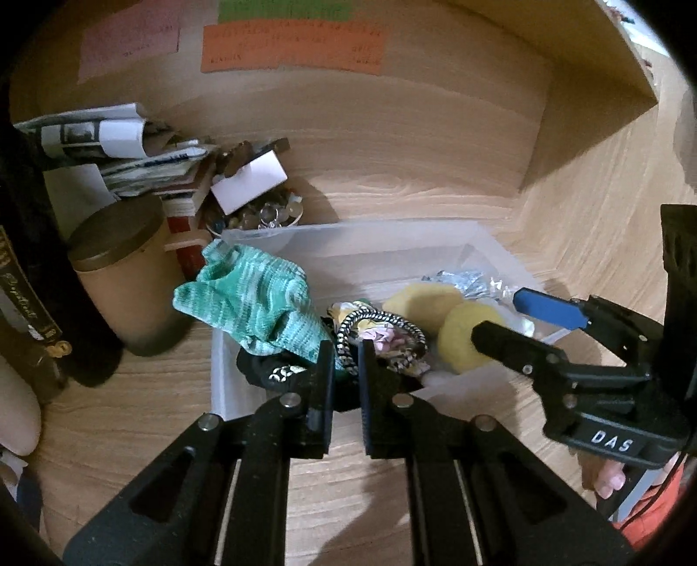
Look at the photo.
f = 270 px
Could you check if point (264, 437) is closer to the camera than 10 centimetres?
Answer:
Yes.
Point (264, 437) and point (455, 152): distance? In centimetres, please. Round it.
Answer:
The Euclidean distance from point (264, 437) to point (455, 152) measures 41 centimetres.
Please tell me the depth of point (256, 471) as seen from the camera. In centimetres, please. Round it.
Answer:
Looking through the camera, point (256, 471) is about 5 centimetres away.
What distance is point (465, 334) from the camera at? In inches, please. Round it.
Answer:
Point (465, 334) sits 6 inches from the camera.
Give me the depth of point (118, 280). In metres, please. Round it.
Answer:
The camera sees point (118, 280) at a depth of 0.13 metres.
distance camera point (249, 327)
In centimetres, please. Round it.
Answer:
From the viewpoint of this photo, point (249, 327) is 12 centimetres away.
